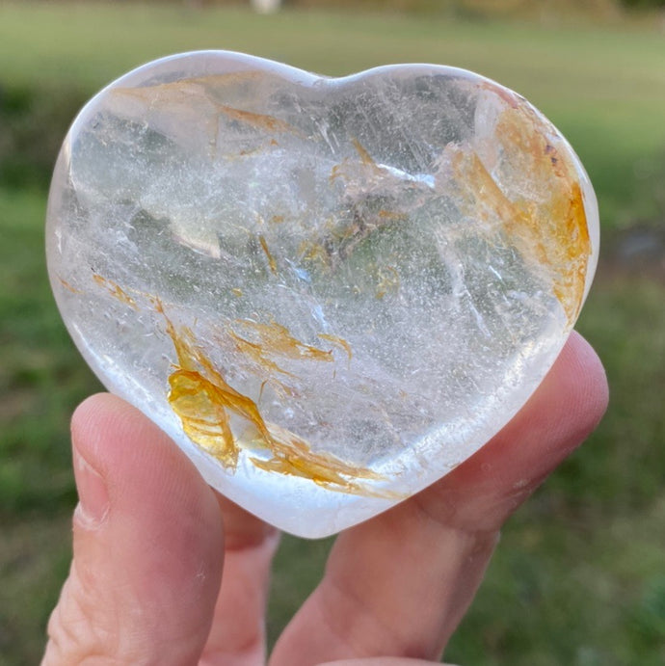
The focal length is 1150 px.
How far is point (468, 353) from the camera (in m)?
0.153
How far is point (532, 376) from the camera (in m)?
0.155
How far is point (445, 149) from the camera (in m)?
0.154
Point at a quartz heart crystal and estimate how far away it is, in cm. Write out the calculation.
Location: (317, 272)
Opposite edges: (47, 237), (579, 303)
Size in pixels = √((579 - 47)² + (303 - 237)²) = 536 px
Physical size ≈ 7.3 cm
Depth = focal length · physical size / size in pixels = 1150 · 7.3 / 536 = 15.7 cm
